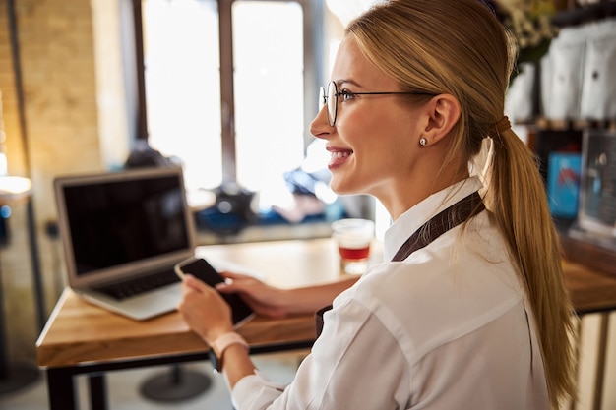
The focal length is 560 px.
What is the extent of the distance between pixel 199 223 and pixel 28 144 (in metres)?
1.20

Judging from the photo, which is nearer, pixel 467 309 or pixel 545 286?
pixel 467 309

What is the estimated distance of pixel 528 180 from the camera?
88 centimetres

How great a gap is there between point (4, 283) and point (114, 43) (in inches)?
65.0

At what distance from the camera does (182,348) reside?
1.21 m

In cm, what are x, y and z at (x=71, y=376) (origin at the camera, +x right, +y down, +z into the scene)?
(-50, 36, 118)

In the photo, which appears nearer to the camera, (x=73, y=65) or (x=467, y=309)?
(x=467, y=309)

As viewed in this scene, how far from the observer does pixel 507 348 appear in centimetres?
74

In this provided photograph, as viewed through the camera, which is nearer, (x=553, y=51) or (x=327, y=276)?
(x=327, y=276)

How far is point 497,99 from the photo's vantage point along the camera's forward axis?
0.89m

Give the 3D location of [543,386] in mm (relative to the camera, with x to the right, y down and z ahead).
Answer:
(351, 271, 828)

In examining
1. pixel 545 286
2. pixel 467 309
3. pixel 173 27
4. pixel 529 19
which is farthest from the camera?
pixel 173 27

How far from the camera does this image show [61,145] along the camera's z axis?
3.12 metres

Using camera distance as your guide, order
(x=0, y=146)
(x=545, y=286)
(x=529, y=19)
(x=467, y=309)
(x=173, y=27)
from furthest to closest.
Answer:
(x=173, y=27)
(x=0, y=146)
(x=529, y=19)
(x=545, y=286)
(x=467, y=309)

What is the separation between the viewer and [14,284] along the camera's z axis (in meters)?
3.16

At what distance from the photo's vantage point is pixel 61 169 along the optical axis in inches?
124

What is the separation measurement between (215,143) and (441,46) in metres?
3.51

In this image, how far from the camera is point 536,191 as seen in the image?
2.92 ft

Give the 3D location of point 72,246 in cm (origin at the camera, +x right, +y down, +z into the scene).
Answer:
(-60, 11, 142)

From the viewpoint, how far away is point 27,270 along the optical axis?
10.4 ft

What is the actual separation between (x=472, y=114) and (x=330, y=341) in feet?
1.36

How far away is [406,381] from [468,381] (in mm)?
80

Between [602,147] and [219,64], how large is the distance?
295 cm
